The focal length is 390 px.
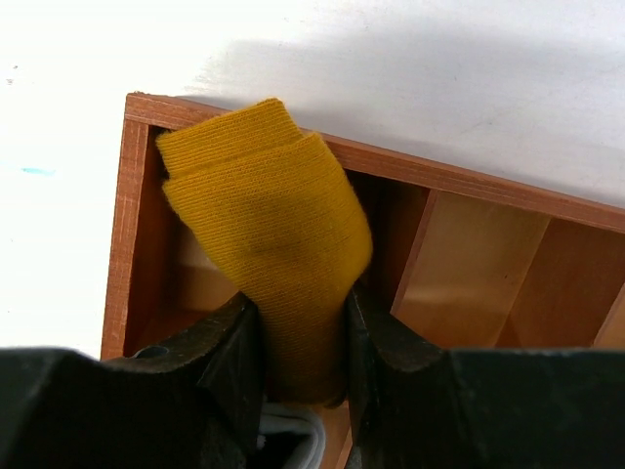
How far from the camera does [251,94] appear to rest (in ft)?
0.475

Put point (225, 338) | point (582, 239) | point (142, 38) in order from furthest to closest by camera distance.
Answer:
point (582, 239), point (142, 38), point (225, 338)

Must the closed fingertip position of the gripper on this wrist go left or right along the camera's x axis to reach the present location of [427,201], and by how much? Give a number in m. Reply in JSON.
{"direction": "right", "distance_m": 0.038}

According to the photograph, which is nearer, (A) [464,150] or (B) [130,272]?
(B) [130,272]

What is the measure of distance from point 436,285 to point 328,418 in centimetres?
7.7

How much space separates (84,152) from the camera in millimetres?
144

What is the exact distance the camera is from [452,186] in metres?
0.113

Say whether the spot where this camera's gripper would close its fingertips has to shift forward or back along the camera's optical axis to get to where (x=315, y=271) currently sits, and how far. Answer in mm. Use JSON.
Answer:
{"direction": "back", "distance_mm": 41}

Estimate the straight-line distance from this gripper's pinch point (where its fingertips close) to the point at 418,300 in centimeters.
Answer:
6.3

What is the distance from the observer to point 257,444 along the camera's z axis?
0.101m

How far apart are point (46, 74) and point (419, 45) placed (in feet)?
0.449

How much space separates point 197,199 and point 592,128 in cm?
17.1

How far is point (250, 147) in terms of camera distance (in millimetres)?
100

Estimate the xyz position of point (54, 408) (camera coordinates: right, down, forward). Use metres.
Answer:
(-0.022, 0.015, 0.031)

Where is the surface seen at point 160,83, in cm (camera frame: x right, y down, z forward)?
(-5.9, -5.5, 14.0)

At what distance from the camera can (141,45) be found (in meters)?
0.135

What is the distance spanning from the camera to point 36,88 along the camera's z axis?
13.5cm

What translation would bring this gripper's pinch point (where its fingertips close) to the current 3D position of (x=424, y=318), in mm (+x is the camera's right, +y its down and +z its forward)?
(56, 23, 38)

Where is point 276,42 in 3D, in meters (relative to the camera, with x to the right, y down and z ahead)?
(-0.016, -0.070, 0.140)

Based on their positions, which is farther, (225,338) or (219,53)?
(219,53)

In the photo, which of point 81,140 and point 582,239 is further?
point 582,239

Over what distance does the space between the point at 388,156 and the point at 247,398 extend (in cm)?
7.2

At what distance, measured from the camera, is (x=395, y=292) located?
13.3cm

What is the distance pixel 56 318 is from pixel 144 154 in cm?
11.0

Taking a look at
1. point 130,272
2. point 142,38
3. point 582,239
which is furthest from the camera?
point 582,239

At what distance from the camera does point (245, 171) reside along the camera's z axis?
3.89 inches
